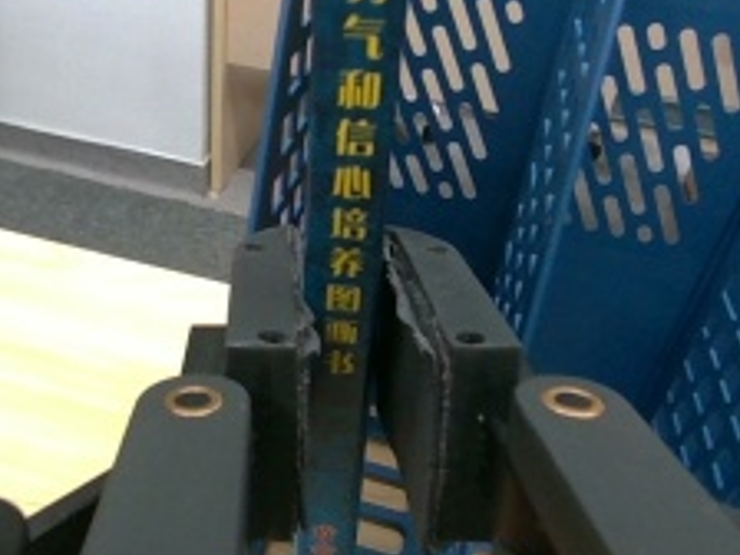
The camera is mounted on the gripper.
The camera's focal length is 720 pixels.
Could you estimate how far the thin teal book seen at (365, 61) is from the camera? 2.9 inches
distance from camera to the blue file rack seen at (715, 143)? 11.2 inches
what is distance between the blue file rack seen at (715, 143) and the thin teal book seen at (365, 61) 9.7 inches
